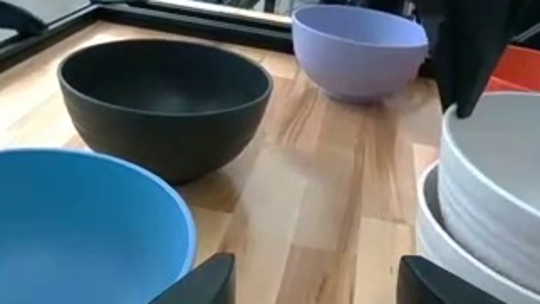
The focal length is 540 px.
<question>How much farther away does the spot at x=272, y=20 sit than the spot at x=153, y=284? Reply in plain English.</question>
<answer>The spot at x=272, y=20 is farther by 19.6 inches.</answer>
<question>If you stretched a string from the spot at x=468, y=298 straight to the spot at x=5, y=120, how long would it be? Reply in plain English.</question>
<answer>My estimate is 17.6 inches.</answer>
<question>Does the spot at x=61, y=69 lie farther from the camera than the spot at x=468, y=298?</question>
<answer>Yes</answer>
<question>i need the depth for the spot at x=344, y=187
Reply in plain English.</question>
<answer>16.5 inches.</answer>
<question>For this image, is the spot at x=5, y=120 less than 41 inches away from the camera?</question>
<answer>Yes</answer>
